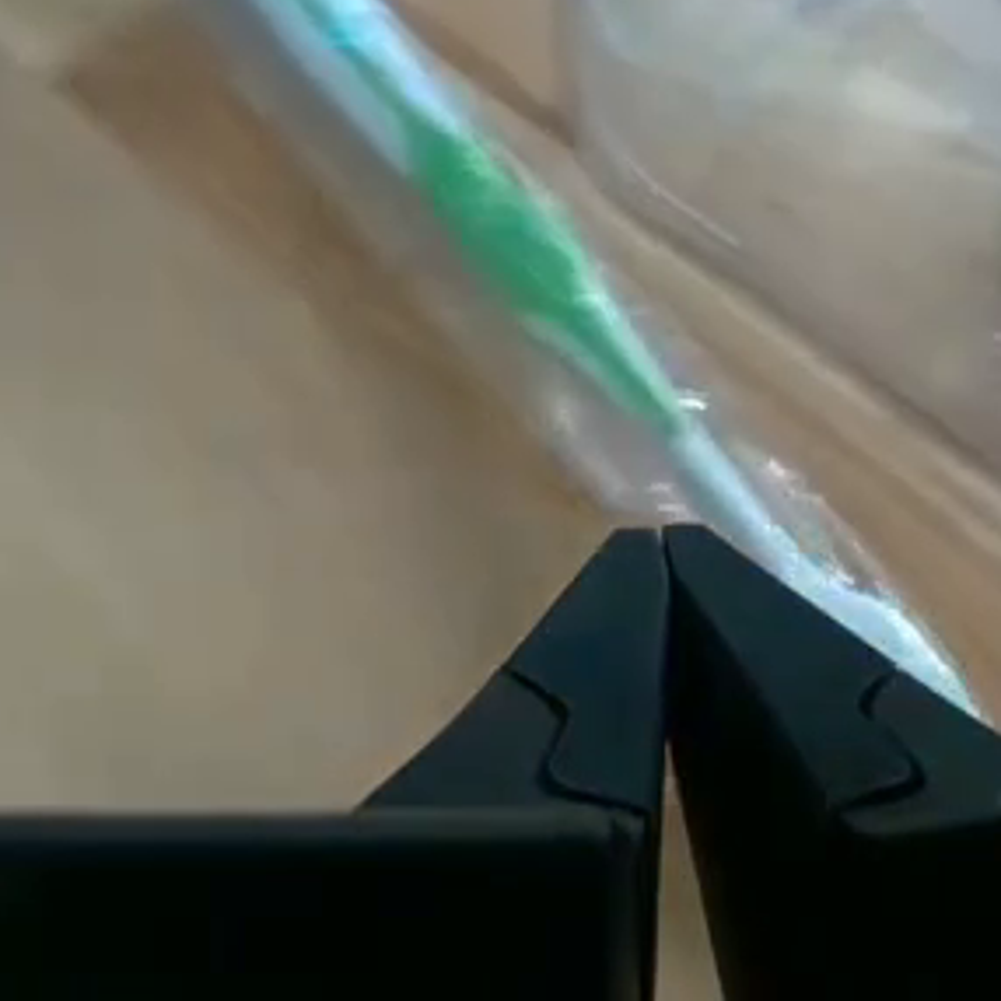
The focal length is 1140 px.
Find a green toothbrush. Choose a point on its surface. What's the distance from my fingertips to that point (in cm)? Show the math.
Where the fingertips would meet: at (680, 563), depth ≈ 10.9 cm
Green toothbrush: at (330, 22), depth ≈ 16.8 cm
Forward = object depth - fingertip depth = 16.8 - 10.9 = 5.9 cm
Right of the fingertips ≈ -4.6 cm
Down from the fingertips ≈ -7.0 cm
Distance = √(forward² + right² + down²) = √(5.9² + (-4.6)² + (-7.0)²) = 10.2 cm
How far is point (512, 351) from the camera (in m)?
0.15
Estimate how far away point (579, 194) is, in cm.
16.4
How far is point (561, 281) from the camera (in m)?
0.15
